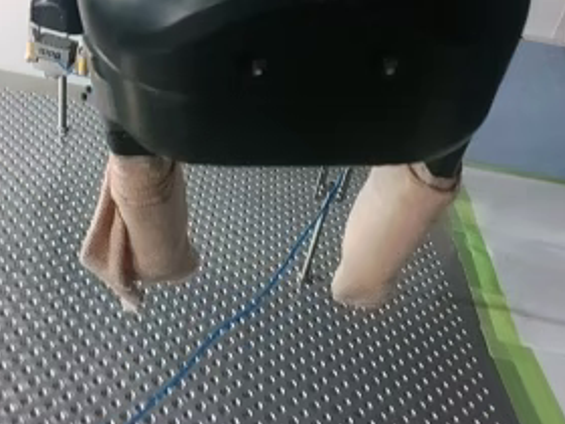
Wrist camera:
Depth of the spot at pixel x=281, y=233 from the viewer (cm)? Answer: The camera is 75.8 cm from the spot at pixel x=281, y=233.
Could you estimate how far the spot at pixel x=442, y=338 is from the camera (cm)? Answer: I'd say 65.8 cm.
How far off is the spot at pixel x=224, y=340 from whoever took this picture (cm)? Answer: Its depth is about 58.5 cm.
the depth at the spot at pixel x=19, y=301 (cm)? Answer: Somewhere near 56.5 cm.
